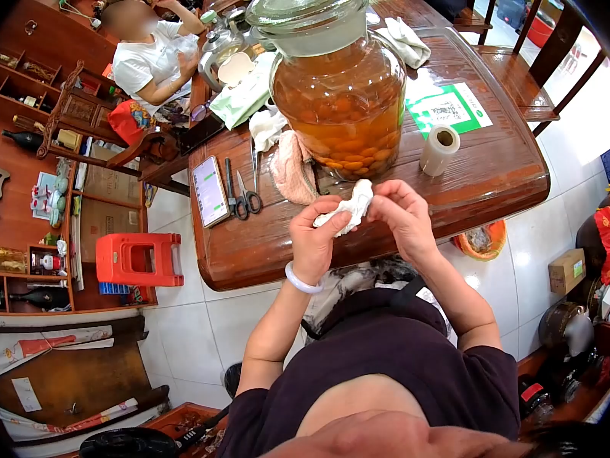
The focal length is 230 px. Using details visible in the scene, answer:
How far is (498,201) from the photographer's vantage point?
0.33 m

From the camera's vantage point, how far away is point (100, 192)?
111.0 centimetres

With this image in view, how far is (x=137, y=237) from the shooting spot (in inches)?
41.34

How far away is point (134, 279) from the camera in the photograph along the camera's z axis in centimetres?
102.6

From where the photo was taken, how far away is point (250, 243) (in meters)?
0.47

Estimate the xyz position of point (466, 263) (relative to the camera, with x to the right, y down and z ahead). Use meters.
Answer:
(0.769, 0.164, 0.913)

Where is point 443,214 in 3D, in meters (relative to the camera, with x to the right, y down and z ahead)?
(0.246, -0.025, 0.364)

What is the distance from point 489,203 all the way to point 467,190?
0.06 meters

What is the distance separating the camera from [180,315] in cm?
127.3

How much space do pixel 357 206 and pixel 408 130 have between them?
232 millimetres

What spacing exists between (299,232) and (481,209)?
1.114 feet

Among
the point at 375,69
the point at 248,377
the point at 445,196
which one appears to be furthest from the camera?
the point at 445,196

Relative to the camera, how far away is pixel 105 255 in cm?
89.4

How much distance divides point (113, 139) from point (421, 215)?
1.34m

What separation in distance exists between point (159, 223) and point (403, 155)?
1647mm

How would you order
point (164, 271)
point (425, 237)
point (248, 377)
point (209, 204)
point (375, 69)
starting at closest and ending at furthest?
point (375, 69), point (425, 237), point (248, 377), point (209, 204), point (164, 271)

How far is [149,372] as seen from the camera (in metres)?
1.23

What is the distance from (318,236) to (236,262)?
25.5 cm

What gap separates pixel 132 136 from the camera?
0.85 meters

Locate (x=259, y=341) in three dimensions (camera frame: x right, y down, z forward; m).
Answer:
(-0.075, 0.186, 0.352)

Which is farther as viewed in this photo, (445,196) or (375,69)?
(445,196)

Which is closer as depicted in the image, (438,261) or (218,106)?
(438,261)

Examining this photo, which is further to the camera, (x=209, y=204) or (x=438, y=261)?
(x=209, y=204)
